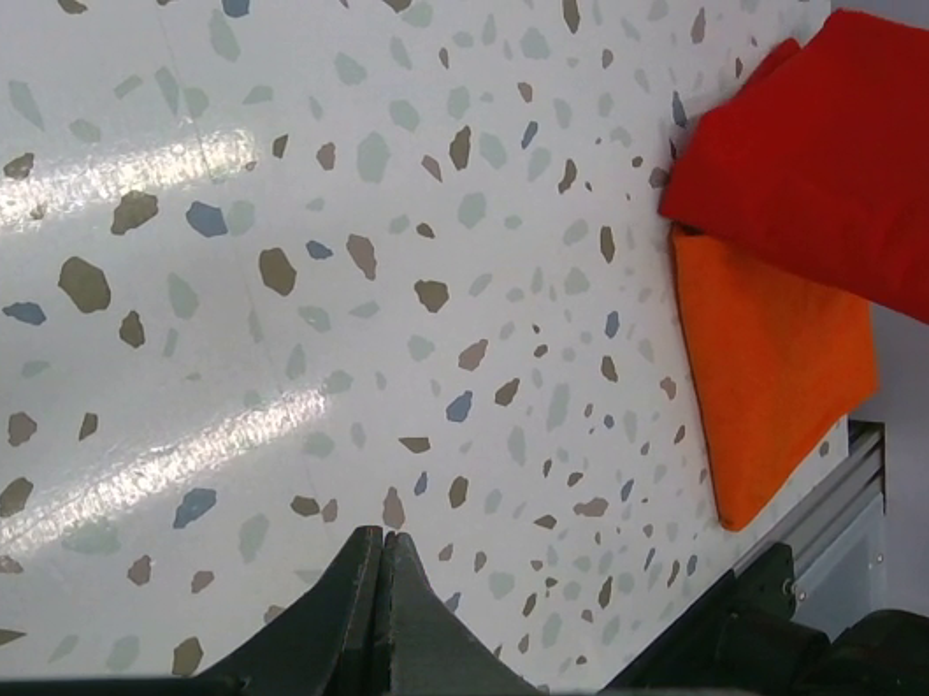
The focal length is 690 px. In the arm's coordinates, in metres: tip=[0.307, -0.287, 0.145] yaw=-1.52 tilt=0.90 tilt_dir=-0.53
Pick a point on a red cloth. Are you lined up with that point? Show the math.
Red cloth: pixel (833, 171)
Where the gripper would land, going straight down: (187, 453)
Gap right in the picture ≈ 0.336 m
Gap up in the picture ≈ 0.139 m
Picture right, in the arm's axes = (cos(yaw), sin(yaw)) = (cos(-1.52), sin(-1.52)) = (0.051, -0.999)
Picture up, in the arm's axes = (-sin(yaw), cos(yaw)) = (0.999, 0.051)
Move = gap right * picture right + gap up * picture up = 0.336 * (0.051, -0.999) + 0.139 * (0.999, 0.051) = (0.156, -0.329) m
Target = tip + move = (0.307, -0.287) + (0.156, -0.329) = (0.463, -0.616) m
Length of the move = sqrt(0.156^2 + (-0.329)^2) = 0.364 m
Lined up (within 0.02 m)? 0.364 >= 0.02, so no
